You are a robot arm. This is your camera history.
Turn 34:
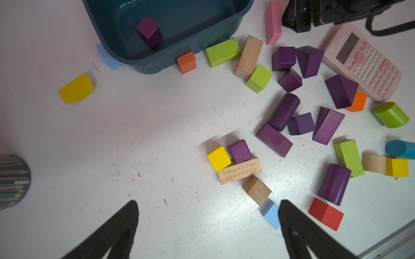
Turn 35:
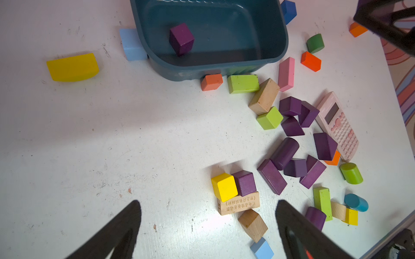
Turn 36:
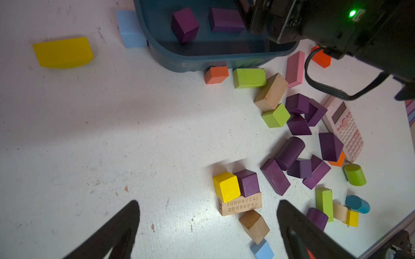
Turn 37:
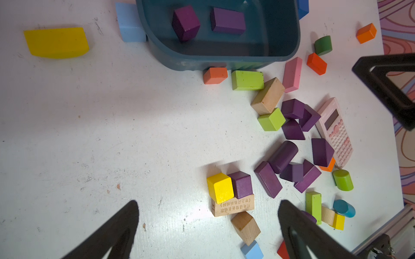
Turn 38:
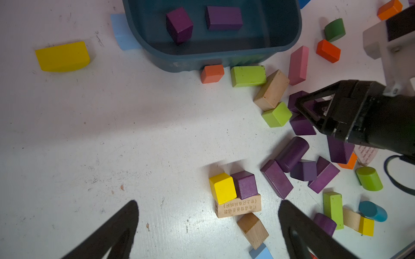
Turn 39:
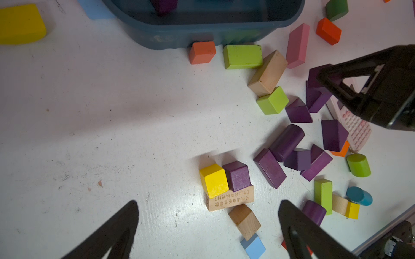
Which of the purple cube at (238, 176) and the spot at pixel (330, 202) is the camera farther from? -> The spot at pixel (330, 202) is farther.
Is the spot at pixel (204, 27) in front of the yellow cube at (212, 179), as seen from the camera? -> Yes
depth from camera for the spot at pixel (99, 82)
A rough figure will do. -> Roughly 174 millimeters from the viewpoint.
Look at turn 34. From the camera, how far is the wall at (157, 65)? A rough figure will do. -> I'd say 234 millimeters.
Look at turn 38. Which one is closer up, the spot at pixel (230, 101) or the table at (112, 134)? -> The table at (112, 134) is nearer.
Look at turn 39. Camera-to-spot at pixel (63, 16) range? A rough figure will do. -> About 163 millimeters.
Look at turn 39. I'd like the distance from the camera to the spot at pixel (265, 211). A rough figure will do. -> I'd say 251 millimeters.
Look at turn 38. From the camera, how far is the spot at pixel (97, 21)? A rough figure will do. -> 206 millimeters or so.
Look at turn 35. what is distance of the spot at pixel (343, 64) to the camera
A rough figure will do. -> Approximately 396 millimeters.
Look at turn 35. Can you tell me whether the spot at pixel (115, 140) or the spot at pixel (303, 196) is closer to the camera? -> The spot at pixel (115, 140) is in front.
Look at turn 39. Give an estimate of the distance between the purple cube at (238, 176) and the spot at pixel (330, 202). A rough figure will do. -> That's roughly 220 millimeters.
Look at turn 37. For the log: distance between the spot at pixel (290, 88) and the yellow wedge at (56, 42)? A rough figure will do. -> Straight line: 357 millimeters.
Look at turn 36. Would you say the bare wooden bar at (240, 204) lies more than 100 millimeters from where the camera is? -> Yes
